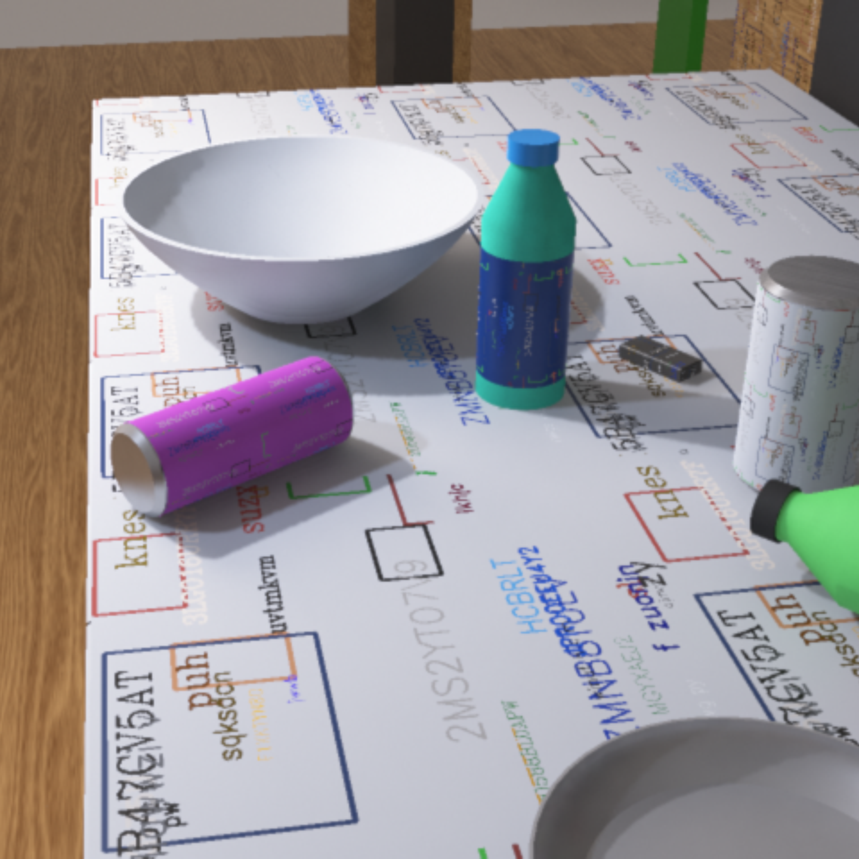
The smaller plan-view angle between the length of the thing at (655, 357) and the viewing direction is 44°.
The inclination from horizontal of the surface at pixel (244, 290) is 46°.
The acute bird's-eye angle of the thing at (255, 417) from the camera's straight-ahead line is 48°.
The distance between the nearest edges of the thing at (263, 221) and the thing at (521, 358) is 5.0 cm.
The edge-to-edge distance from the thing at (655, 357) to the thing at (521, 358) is 5.4 cm.
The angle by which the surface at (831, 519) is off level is 52°.
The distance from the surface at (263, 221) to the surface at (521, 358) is 30.1 cm.
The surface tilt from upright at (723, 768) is 61°.
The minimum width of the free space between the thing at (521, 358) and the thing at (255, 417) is 10.2 cm.
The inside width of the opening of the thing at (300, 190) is 24.3 cm.
